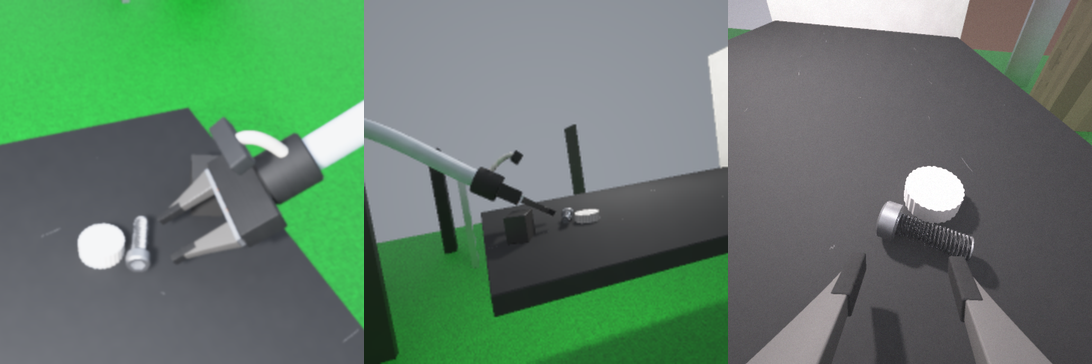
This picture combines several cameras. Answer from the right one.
Lateral offset, tool tip to the cap seen at column 933, row 194?
1. right 1 in
2. left 1 in
1
Hey, is the hand aimed at the bolt seen at column 922, row 232 to within about 1.2 in?
1. No
2. Yes
2
Say whether I should move up or down, in my camera's view, to point at the cap seen at column 933, row 194.
1. down
2. up
2
How far does the arm still need to advance before the fingertips are even with the bolt seen at column 922, row 232? Round it.
1 in.
